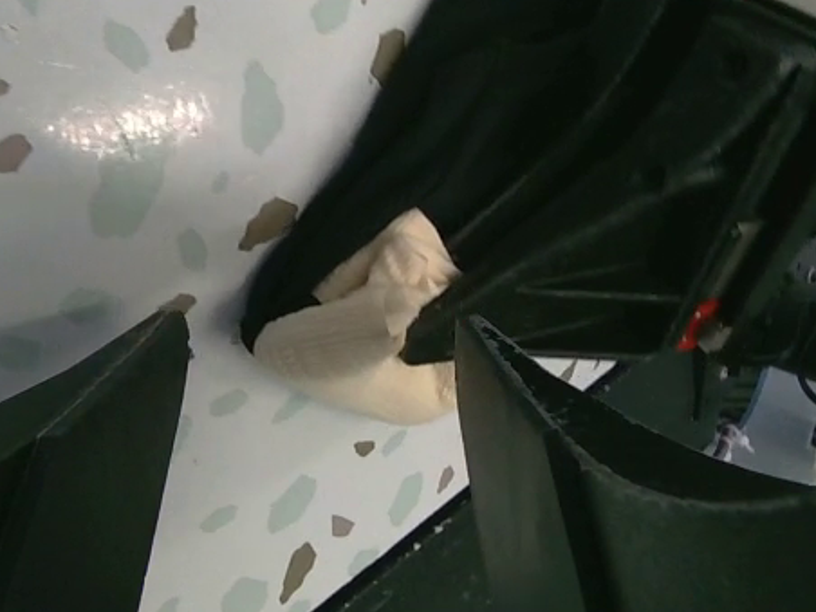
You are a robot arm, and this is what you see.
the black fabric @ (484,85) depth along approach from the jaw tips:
8.5 cm
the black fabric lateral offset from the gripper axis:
right 4.6 cm
